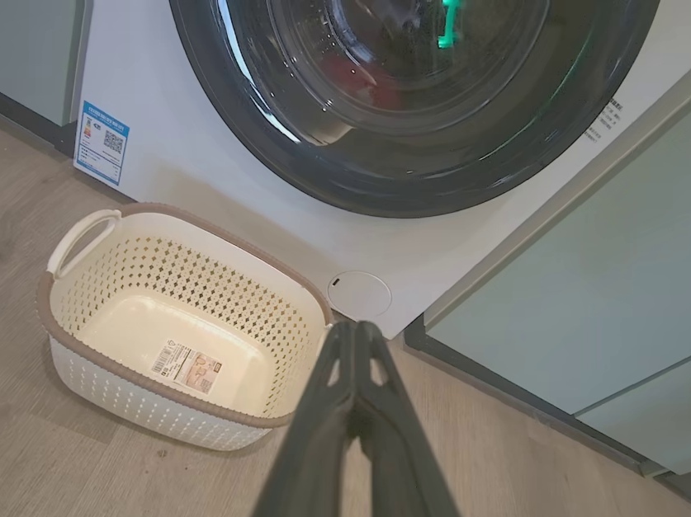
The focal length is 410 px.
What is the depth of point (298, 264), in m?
0.68
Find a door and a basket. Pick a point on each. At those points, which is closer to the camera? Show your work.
Door: pixel (418, 181), depth ≈ 50.6 cm
Basket: pixel (187, 272), depth ≈ 56.5 cm
Comparison: 50.6 < 56.5
Closer to the camera: door
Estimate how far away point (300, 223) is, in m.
0.62
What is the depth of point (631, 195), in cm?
52.1
